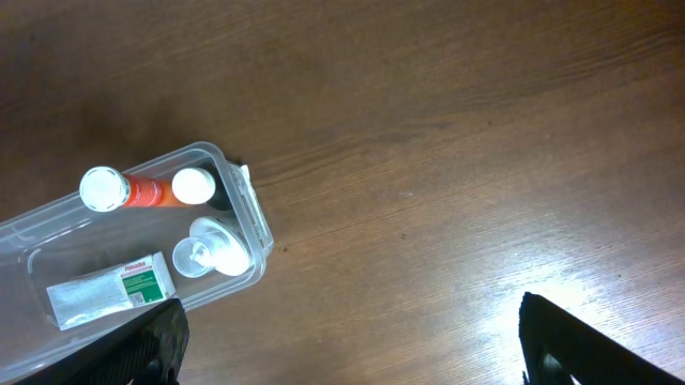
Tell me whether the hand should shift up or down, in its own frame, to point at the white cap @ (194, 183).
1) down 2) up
1
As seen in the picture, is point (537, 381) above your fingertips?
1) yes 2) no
2
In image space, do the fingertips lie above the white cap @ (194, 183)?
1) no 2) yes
1
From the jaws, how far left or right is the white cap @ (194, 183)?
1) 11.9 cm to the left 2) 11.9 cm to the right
1
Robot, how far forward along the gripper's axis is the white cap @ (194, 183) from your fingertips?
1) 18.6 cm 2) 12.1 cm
1
